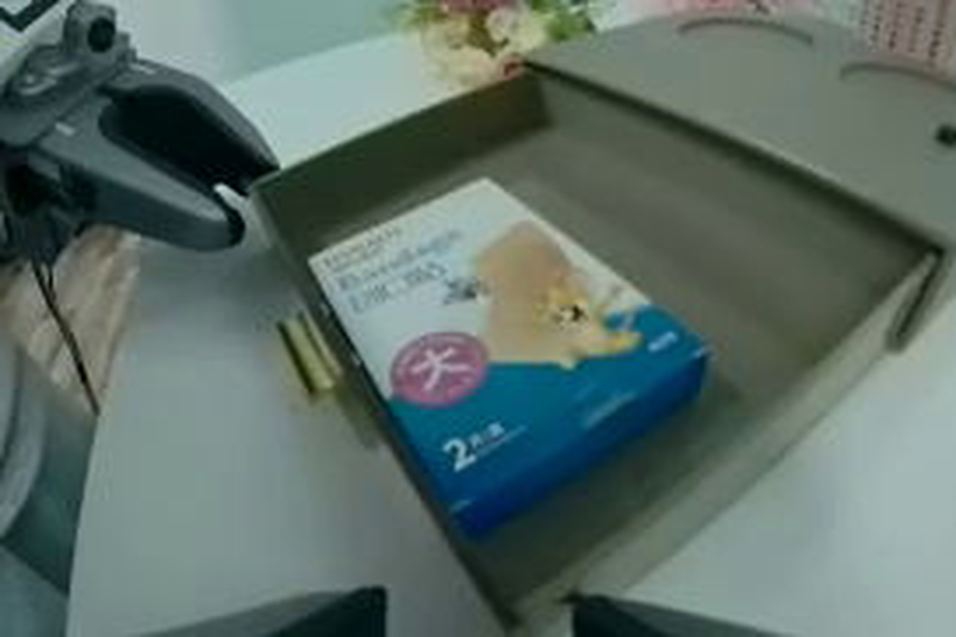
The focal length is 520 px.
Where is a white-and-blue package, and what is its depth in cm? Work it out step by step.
Position in the image: (520, 362)
Edges: (387, 401), (607, 271)
Size in the image = sqrt((607 - 387)**2 + (401 - 271)**2) = 256 px
Physical size ~ 7.5 cm
Distance = focal length * physical size / size in the image = 520 * 7.5 / 256 = 15.2 cm
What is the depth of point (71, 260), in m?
1.80
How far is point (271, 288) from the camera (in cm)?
23.2
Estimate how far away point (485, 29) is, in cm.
36.0
